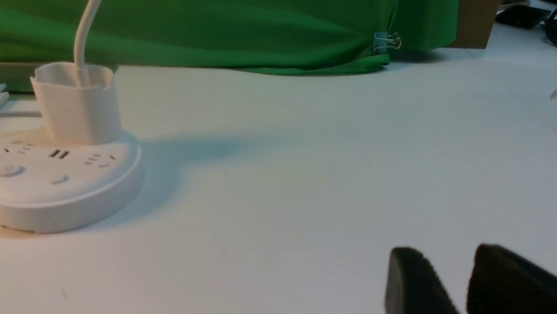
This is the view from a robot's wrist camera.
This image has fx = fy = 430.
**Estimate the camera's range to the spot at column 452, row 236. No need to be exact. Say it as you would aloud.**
Three hundred fifty-one millimetres

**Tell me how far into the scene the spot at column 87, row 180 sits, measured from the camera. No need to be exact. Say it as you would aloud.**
Three hundred forty-nine millimetres

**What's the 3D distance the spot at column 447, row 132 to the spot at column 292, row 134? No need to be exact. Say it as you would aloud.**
One hundred eighty millimetres

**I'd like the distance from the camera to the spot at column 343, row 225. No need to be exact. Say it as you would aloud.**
Three hundred fifty-eight millimetres

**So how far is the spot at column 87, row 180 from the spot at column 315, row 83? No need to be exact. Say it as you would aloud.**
Three hundred fifty-two millimetres

